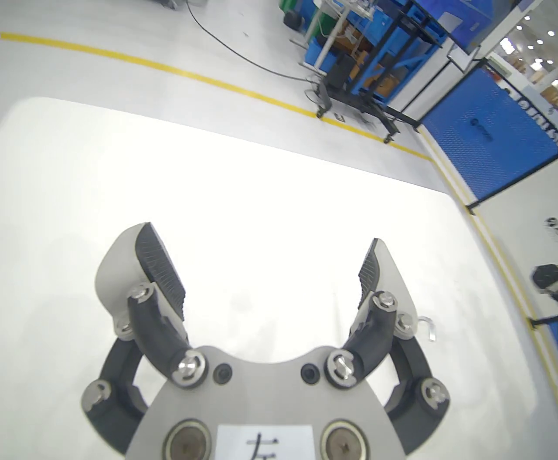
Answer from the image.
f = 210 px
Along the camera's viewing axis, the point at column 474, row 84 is 235.1 cm out.
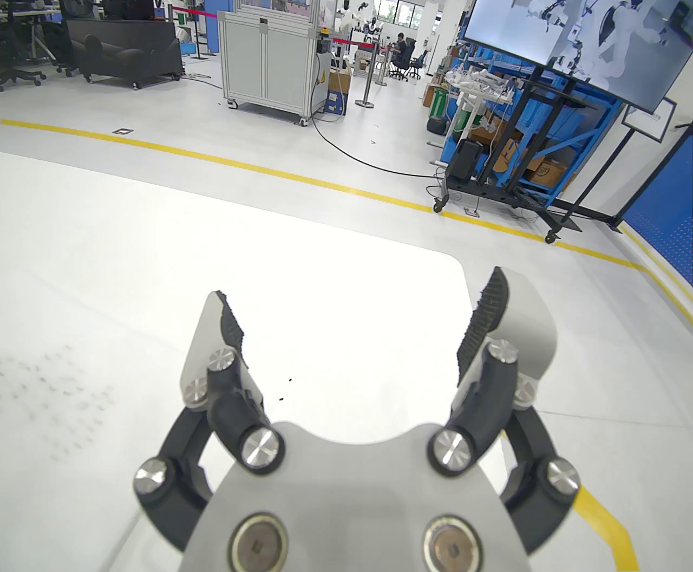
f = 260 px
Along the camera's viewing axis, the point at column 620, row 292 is 167.2 cm out.
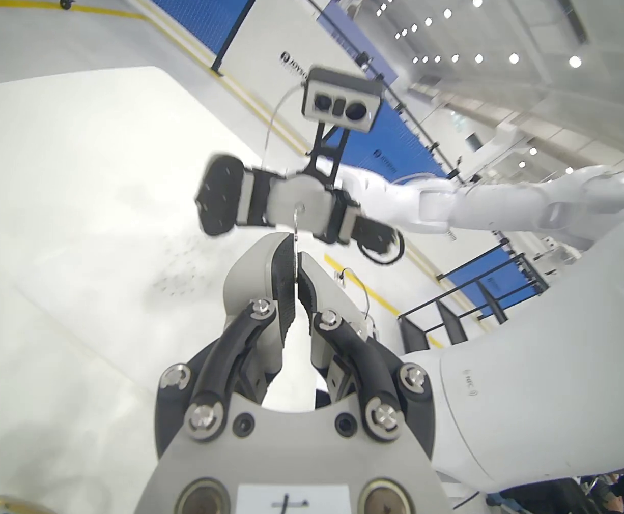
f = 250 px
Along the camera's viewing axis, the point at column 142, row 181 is 34.0 cm out.
